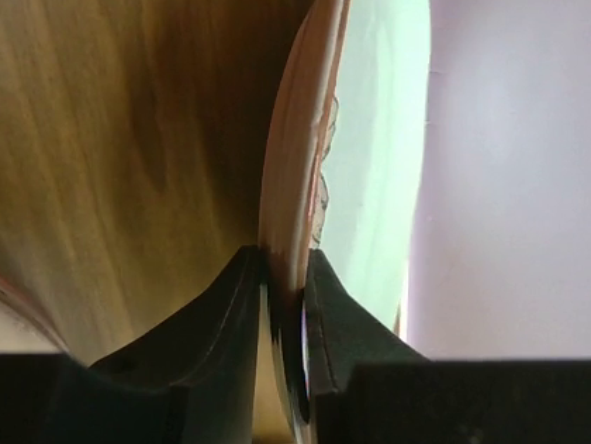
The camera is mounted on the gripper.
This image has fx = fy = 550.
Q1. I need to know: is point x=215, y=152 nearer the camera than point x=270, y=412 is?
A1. yes

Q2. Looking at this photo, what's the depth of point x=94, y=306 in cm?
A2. 18.0 centimetres

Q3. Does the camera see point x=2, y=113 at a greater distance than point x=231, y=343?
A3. yes

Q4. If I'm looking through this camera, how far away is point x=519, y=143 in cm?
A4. 26.2 centimetres

